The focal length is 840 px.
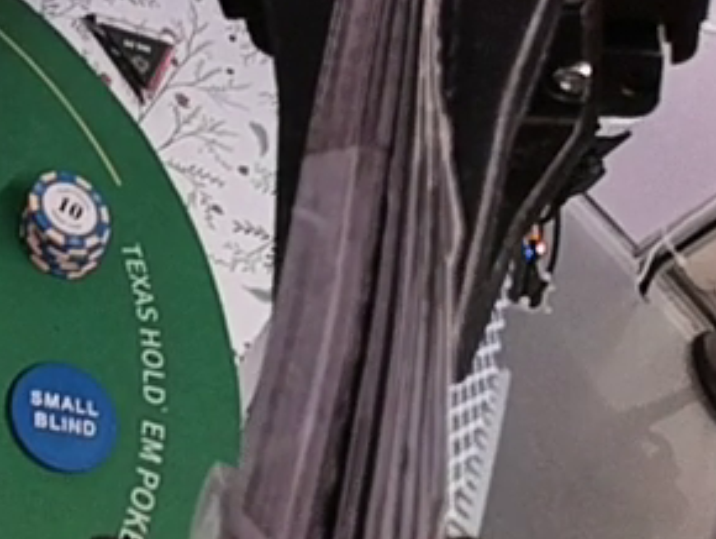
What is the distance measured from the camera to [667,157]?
32.02 inches

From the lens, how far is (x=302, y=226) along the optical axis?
0.317 feet

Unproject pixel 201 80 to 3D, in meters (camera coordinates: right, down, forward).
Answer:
(-0.100, -0.120, 0.520)

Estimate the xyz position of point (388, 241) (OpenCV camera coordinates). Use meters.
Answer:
(0.003, -0.003, 0.095)

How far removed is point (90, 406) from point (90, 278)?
68 millimetres

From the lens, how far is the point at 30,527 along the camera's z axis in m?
0.302

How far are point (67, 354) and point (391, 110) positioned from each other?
11.37 inches

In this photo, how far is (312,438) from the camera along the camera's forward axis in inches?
3.29

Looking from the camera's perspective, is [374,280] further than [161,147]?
No

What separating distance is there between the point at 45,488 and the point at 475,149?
271mm

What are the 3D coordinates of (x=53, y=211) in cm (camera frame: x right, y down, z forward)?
(-13.5, -2.4, 35.6)

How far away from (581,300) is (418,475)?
67.2 cm

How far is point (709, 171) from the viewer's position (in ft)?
2.656

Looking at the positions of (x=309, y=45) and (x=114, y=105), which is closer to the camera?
(x=309, y=45)

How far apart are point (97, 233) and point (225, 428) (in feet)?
0.361

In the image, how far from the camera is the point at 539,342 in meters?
0.640

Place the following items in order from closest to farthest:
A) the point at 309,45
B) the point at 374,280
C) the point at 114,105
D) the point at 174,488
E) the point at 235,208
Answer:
the point at 374,280, the point at 309,45, the point at 174,488, the point at 114,105, the point at 235,208

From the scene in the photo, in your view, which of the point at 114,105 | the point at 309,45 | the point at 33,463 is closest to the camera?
the point at 309,45

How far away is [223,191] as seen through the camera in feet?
1.581

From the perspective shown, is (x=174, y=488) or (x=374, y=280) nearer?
(x=374, y=280)

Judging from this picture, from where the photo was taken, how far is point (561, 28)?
0.133 metres

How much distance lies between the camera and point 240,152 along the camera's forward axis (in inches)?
20.14

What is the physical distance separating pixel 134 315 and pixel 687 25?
0.301 metres
